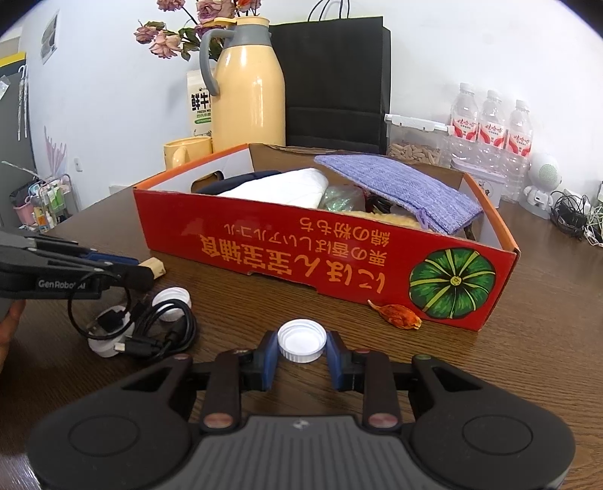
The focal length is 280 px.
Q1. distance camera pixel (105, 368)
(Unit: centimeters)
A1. 14.7 centimeters

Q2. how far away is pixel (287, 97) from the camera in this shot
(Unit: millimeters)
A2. 501 millimeters

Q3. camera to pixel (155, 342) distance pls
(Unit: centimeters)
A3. 15.3 centimeters

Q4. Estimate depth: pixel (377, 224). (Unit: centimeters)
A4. 16.3 centimeters

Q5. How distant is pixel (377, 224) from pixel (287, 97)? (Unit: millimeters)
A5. 481 millimeters

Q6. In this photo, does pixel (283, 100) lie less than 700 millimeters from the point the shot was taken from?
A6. Yes

